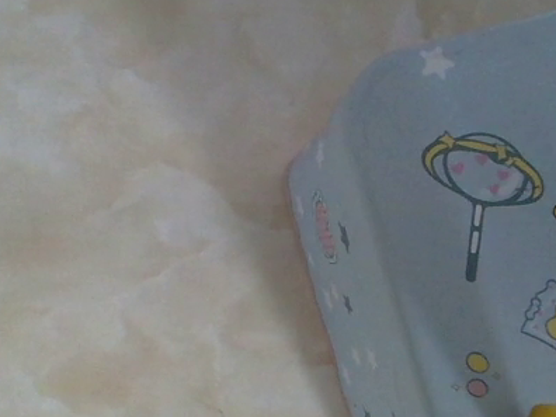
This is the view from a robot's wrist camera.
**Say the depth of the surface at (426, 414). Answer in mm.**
approximately 96 mm

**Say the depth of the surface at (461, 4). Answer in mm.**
approximately 185 mm

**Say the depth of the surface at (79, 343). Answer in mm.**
approximately 154 mm

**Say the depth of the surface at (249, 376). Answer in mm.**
approximately 161 mm

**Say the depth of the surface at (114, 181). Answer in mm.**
approximately 161 mm

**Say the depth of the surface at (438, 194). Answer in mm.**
approximately 97 mm

